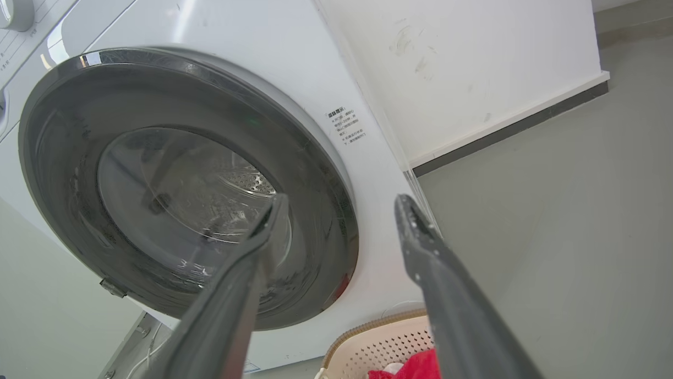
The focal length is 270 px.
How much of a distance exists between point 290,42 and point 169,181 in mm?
309

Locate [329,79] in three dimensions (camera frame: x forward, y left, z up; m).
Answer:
(0.306, 0.009, 0.125)

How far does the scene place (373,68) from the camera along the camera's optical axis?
2.765ft

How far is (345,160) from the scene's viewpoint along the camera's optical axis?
357mm

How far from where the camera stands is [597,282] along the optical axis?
484 mm

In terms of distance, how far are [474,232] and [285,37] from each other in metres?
0.670

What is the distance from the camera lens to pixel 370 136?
1.113ft

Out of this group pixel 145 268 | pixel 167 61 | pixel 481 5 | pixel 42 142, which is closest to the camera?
pixel 167 61

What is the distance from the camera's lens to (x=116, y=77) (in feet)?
0.900

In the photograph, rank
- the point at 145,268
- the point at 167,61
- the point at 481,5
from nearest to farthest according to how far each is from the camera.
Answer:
the point at 167,61 → the point at 145,268 → the point at 481,5

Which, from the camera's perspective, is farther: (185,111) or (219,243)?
(219,243)

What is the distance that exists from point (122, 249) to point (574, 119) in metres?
1.217

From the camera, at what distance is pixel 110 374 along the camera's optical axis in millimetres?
1091

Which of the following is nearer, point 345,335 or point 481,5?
point 345,335

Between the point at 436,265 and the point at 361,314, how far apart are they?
0.516 m

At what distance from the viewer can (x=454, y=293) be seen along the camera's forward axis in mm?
70

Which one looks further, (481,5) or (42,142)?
(481,5)

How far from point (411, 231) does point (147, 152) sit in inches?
16.91

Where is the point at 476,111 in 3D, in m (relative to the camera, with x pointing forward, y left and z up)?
(0.887, -0.462, 0.260)

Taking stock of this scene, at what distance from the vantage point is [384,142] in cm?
34.3

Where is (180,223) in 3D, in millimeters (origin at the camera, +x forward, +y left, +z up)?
(500, 290, -63)

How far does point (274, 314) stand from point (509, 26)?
0.946 meters

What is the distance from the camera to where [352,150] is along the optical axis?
35.0 cm
